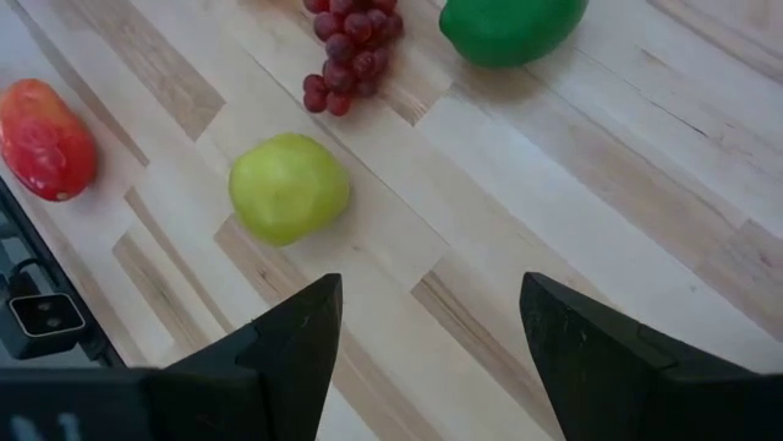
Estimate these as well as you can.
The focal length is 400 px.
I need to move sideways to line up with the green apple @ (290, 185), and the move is 7.7 centimetres left.
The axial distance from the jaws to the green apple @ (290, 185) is 14.3 centimetres.
